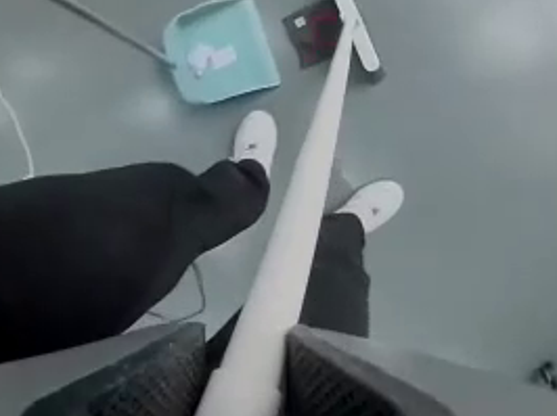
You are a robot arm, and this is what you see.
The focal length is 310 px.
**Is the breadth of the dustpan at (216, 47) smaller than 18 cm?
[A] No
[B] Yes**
[A]

